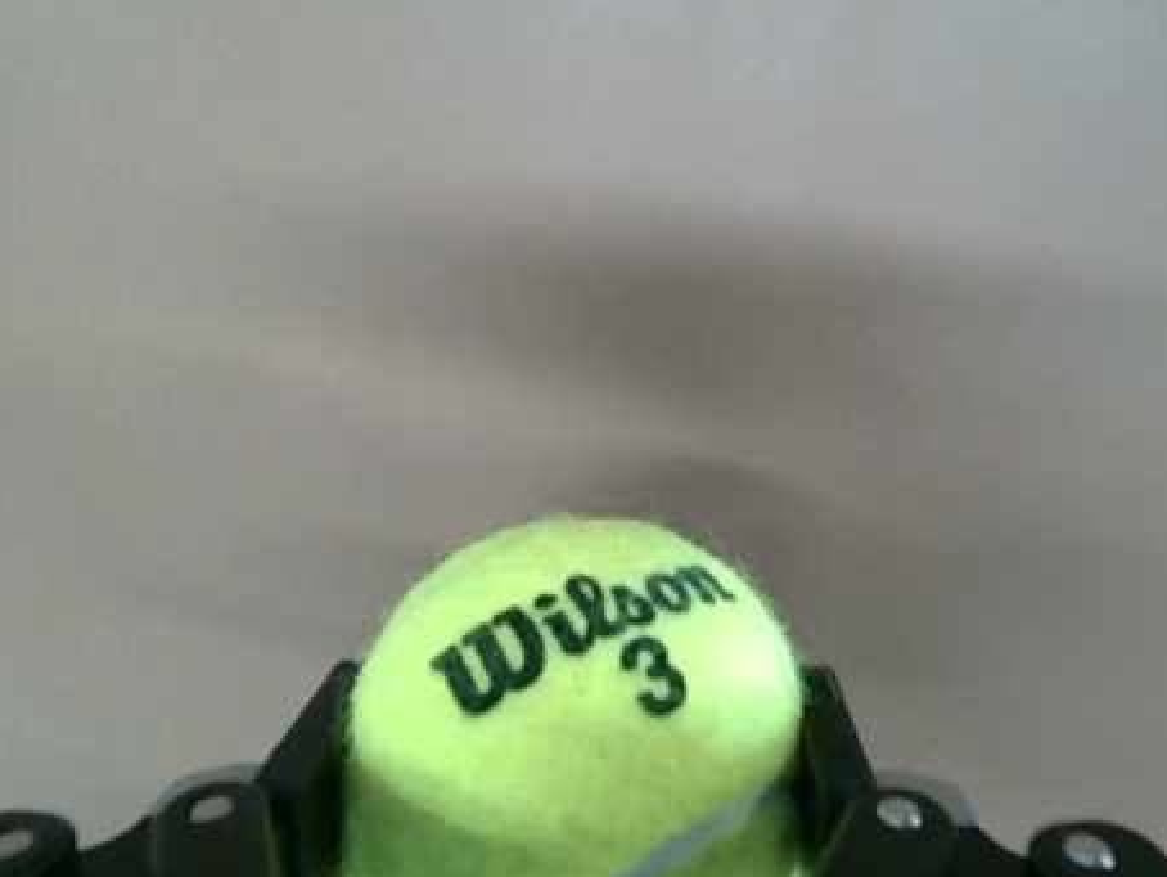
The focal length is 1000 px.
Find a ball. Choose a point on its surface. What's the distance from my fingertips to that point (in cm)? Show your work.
Where the fingertips would meet: at (591, 713), depth ≈ 16.4 cm
Ball: at (579, 700), depth ≈ 12.1 cm
Ahead = object depth − fingertip depth = 12.1 − 16.4 = -4.3 cm
Right of the fingertips ≈ 0.1 cm
Down from the fingertips ≈ -1.7 cm
Distance = √(ahead² + right² + down²) = √((-4.3)² + 0.1² + (-1.7)²) = 4.6 cm
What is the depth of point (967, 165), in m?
0.206
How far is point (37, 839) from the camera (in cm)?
10.6
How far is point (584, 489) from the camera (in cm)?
23.1
